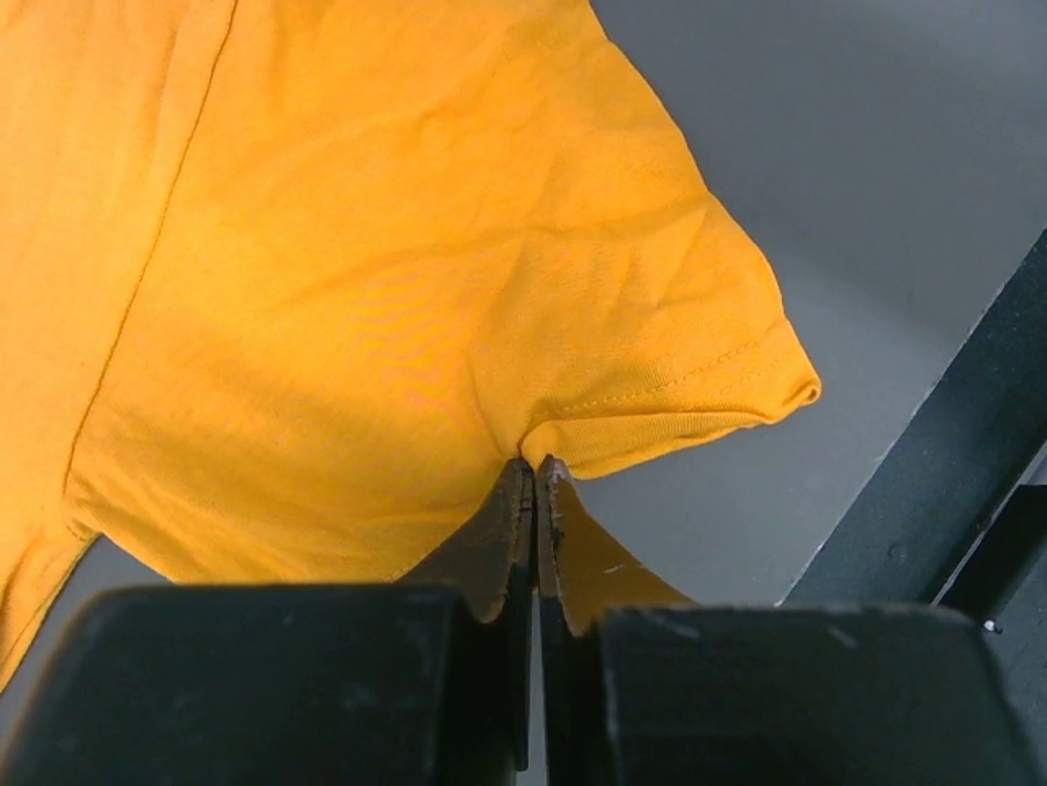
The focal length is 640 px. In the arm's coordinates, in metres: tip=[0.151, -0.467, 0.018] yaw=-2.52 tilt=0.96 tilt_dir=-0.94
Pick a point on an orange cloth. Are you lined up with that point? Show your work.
Orange cloth: at (347, 254)
Spot straight below the gripper: (535, 476)
Offset right in the image: about -0.044 m
Offset up in the image: about 0.051 m
Image right, in the arm's axes = (cos(yaw), sin(yaw)) = (cos(-2.52), sin(-2.52)) = (-0.813, -0.582)
Image up, in the arm's axes = (-sin(yaw), cos(yaw)) = (0.582, -0.813)
Move = offset right * image right + offset up * image up = -0.044 * (-0.813, -0.582) + 0.051 * (0.582, -0.813) = (0.065, -0.016) m
Target = tip + move = (0.151, -0.467) + (0.065, -0.016) = (0.216, -0.483) m
Distance to move = sqrt(0.065^2 + (-0.016)^2) = 0.067 m
Lined up (within 0.02 m)? 0.067 >= 0.02, so no
